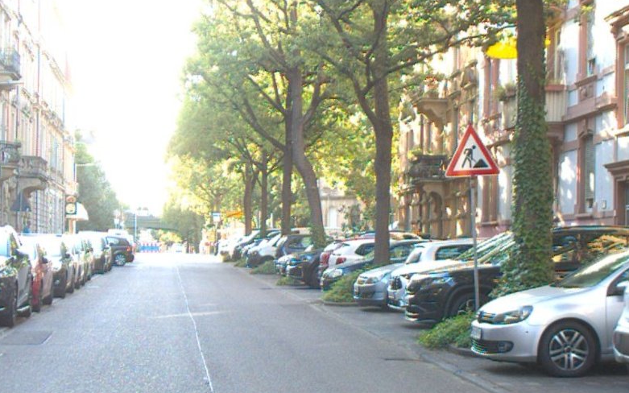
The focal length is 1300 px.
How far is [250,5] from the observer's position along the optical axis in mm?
41963

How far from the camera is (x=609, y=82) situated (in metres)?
35.6

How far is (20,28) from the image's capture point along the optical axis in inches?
2654

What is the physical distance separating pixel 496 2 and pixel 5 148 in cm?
3856

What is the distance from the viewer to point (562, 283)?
1611 centimetres

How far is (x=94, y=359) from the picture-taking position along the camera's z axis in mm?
15618

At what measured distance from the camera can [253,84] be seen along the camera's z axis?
53.6 m

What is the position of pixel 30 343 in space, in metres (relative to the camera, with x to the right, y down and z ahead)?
(-4.01, 1.97, 18.14)

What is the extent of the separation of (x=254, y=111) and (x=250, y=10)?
805 inches

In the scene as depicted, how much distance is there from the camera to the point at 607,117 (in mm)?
35580

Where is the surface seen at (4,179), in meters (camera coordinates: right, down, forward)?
(-14.04, -0.75, 58.30)

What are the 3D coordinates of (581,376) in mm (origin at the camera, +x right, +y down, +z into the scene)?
(2957, 1914, 14605)

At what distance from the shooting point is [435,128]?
5917cm

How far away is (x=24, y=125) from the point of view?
69.2m
